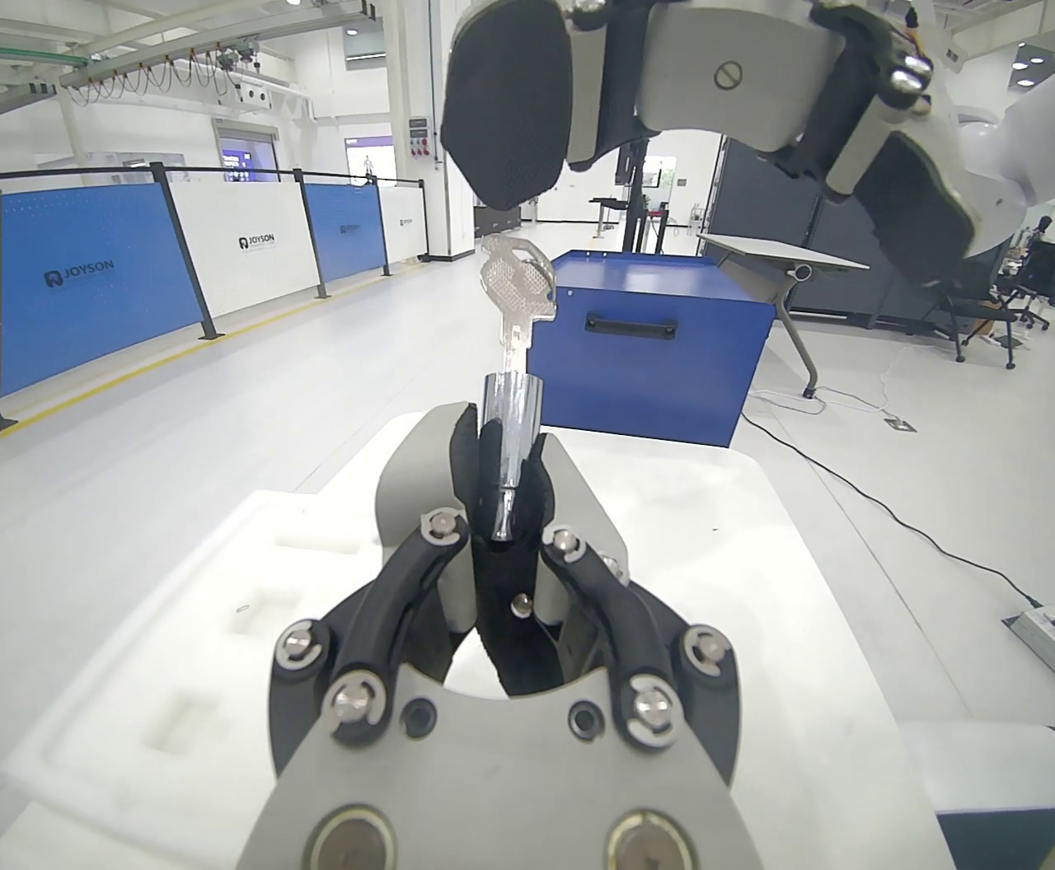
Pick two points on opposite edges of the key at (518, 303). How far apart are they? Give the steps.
Real span ≈ 4.2 cm
Endpoints: (518, 238), (518, 371)
Span in pixels = 371 − 238 = 133 px
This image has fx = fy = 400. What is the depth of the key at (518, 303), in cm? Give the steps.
Distance from the camera = focal length × real span / span in pixels = 400 × 4.2 / 133 = 12.6 cm
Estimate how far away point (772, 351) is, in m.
2.89
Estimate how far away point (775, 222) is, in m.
3.30
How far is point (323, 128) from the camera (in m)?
5.44
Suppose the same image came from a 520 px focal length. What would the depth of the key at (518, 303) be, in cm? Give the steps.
Distance from the camera = focal length × real span / span in pixels = 520 × 4.2 / 133 = 16.4 cm
